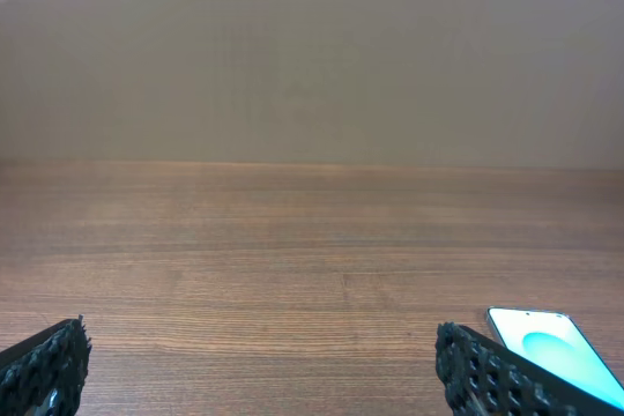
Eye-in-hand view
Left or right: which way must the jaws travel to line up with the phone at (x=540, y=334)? right
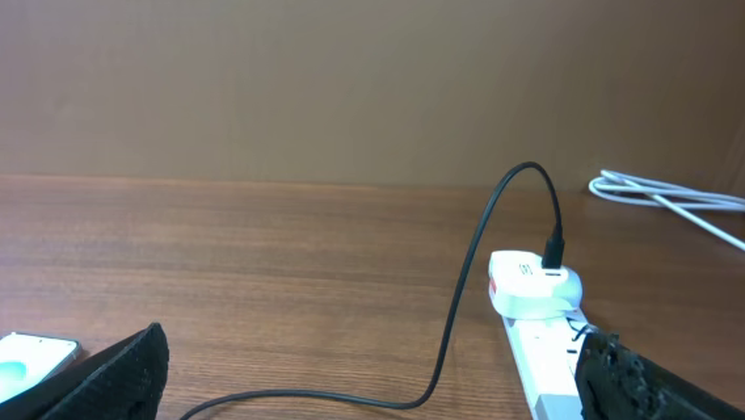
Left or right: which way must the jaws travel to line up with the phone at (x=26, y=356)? left
